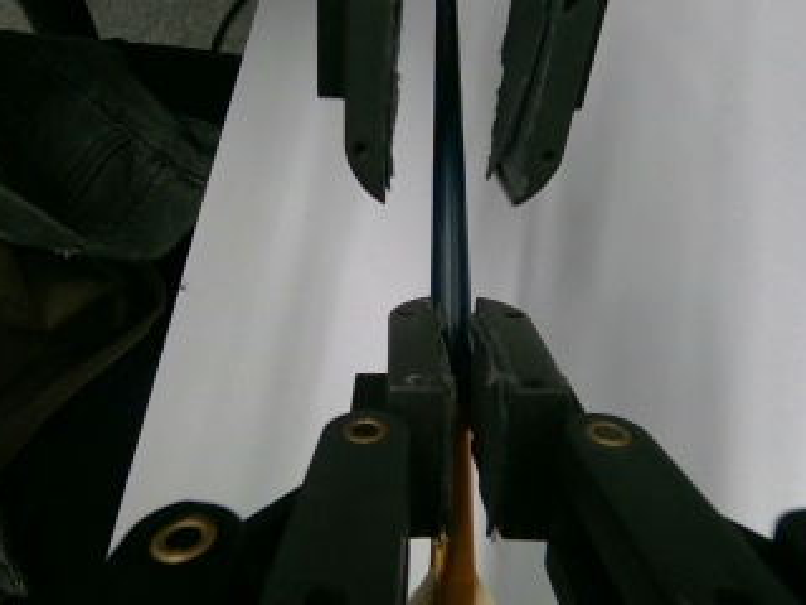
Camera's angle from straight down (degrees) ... 14 degrees
